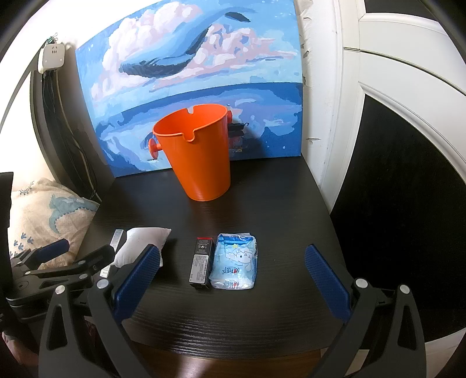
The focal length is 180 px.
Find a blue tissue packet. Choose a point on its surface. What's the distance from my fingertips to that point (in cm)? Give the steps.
Where the fingertips would meet: at (234, 245), depth ≈ 12.9 cm
Blue tissue packet: at (235, 257), depth ≈ 22.5 cm
Ahead = object depth − fingertip depth = 22.5 − 12.9 = 9.6 cm
Right of the fingertips ≈ 0.2 cm
Down from the fingertips ≈ 4.3 cm
Straight-line distance = √(ahead² + right² + down²) = √(9.6² + 0.2² + 4.3²) = 10.5 cm
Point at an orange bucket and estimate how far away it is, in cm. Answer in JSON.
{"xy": [193, 141], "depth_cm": 22.2}
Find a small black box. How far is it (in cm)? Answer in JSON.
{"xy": [203, 259], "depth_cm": 22.2}
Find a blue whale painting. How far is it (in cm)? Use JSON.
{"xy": [170, 57], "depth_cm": 24.4}
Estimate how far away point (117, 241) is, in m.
0.256
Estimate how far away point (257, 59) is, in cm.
25.1
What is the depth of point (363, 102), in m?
0.224
